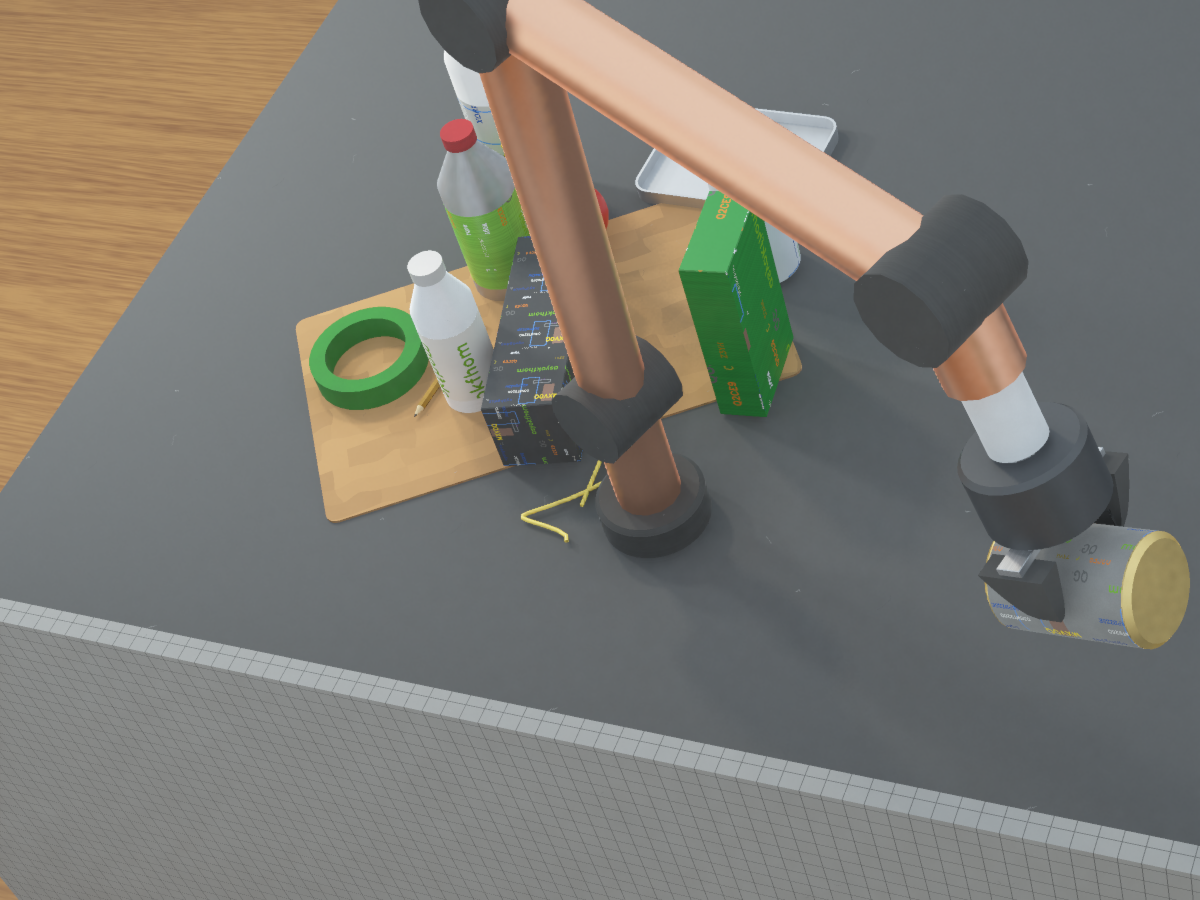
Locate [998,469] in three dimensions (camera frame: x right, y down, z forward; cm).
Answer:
(24.2, 1.2, 139.7)

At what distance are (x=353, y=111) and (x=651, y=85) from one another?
39.41 inches

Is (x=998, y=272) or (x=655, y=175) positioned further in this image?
(x=655, y=175)

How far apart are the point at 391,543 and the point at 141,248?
5.234 ft

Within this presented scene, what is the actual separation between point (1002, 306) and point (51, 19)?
2.860 metres

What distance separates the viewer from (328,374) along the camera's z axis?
6.769 ft

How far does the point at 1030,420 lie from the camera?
1.379 m

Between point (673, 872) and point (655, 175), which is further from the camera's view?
point (655, 175)

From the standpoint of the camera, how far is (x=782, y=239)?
6.564 feet

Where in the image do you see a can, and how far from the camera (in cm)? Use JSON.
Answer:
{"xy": [1111, 587], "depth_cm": 141.1}

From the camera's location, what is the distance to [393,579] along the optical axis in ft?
6.287

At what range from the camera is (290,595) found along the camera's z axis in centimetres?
193.2

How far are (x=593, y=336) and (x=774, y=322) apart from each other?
0.283 m

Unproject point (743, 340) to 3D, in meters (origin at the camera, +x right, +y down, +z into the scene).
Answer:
(0.116, -0.089, 1.867)

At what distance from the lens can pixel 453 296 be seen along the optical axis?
193.9 cm

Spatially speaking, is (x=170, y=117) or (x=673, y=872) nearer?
(x=673, y=872)

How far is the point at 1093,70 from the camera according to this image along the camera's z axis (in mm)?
2130

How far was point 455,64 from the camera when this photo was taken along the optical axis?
6.706 feet
